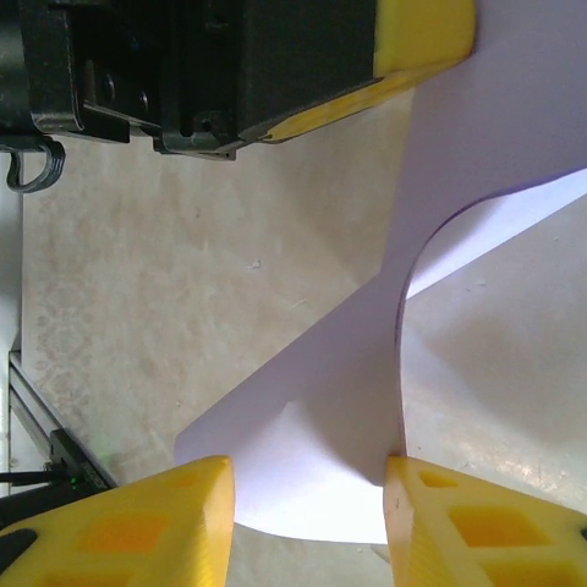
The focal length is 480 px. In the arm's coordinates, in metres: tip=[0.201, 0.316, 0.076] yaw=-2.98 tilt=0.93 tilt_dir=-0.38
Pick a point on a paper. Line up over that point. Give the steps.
Paper: pixel (564, 91)
Where the gripper would land: (484, 417)
Offset right in the picture ~ 0.021 m
Offset up in the picture ~ 0.086 m
Picture right, in the arm's axes = (cos(yaw), sin(yaw)) = (cos(-2.98), sin(-2.98)) = (-0.987, -0.161)
Picture up, in the arm's axes = (-sin(yaw), cos(yaw)) = (0.161, -0.987)
Move = offset right * picture right + offset up * picture up = 0.021 * (-0.987, -0.161) + 0.086 * (0.161, -0.987) = (-0.007, -0.088) m
Target = tip + move = (0.201, 0.316) + (-0.007, -0.088) = (0.194, 0.228) m
Length of the move = sqrt((-0.007)**2 + (-0.088)**2) = 0.088 m
Lined up before the move (within 0.02 m)? 0.088 >= 0.02, so no
